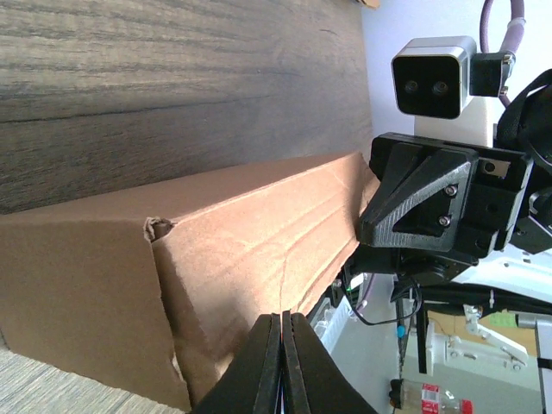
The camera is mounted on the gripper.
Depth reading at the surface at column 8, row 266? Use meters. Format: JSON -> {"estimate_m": 0.109}
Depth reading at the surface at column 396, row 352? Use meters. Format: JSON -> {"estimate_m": 0.835}
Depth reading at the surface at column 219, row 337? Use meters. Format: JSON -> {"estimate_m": 0.083}
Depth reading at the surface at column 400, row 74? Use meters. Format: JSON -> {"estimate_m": 0.209}
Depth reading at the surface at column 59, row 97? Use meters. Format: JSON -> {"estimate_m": 0.143}
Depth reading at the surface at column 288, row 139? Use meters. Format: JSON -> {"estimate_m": 0.336}
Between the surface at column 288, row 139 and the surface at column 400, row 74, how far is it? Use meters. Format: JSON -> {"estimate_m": 0.144}
